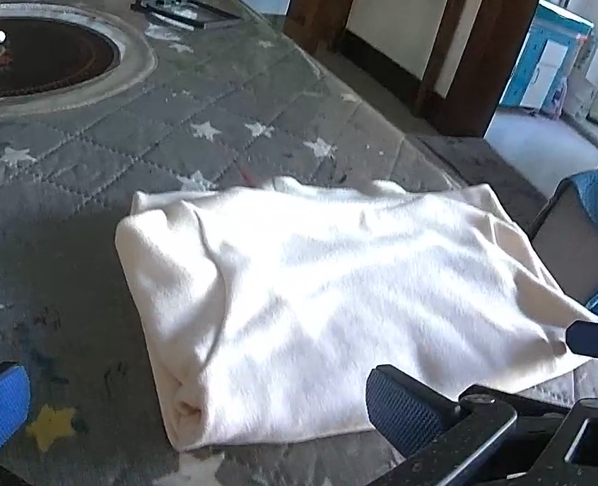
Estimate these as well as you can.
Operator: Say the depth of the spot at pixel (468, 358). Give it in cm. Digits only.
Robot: 24.6
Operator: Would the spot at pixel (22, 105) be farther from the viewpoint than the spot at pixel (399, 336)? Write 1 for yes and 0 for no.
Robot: 1
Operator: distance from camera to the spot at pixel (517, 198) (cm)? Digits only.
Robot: 204.2
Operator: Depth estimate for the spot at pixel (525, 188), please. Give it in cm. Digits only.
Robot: 213.7
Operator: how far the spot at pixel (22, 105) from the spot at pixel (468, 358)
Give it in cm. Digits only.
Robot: 35.3
